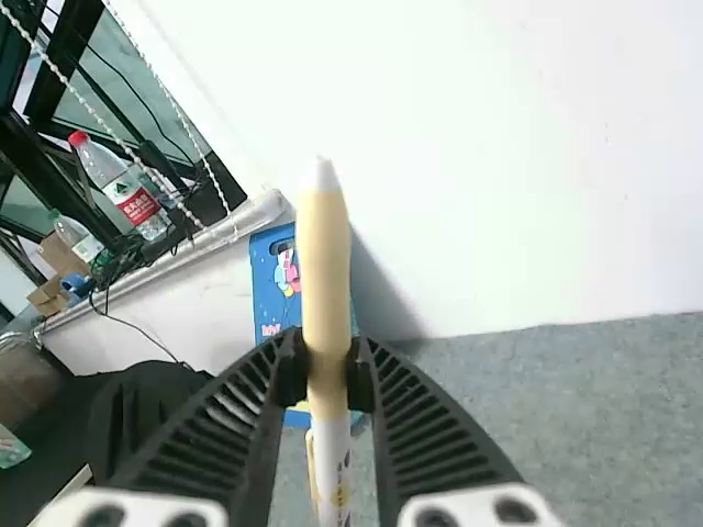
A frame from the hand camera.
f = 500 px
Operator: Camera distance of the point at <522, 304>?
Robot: 55.9 centimeters.
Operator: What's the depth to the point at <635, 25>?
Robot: The point at <635, 25> sits about 35.8 centimeters away.
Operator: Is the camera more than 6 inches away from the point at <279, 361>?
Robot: no
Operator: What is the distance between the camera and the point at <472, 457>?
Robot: I'd estimate 8.5 centimeters.
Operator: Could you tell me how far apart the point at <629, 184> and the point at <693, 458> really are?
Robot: The distance is about 21.9 centimeters.
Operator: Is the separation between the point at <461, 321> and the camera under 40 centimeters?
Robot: no
